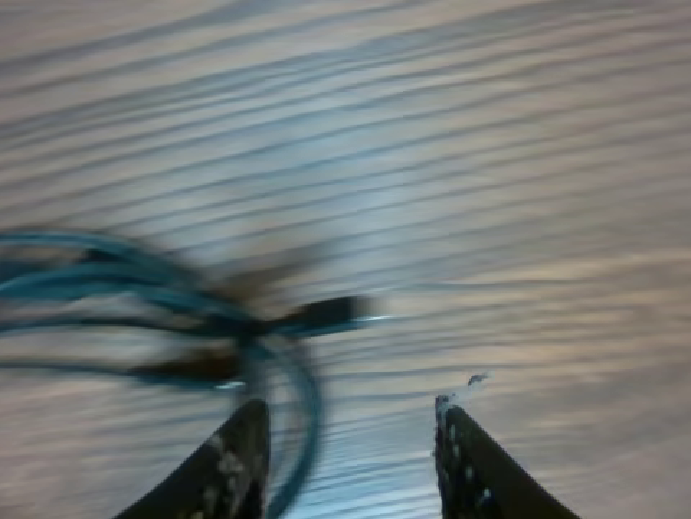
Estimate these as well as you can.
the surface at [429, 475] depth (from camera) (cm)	20
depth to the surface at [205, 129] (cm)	18
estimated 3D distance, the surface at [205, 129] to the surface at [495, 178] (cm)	12
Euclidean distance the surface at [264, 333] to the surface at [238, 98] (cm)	9
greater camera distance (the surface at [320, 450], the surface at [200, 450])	surface at [320, 450]
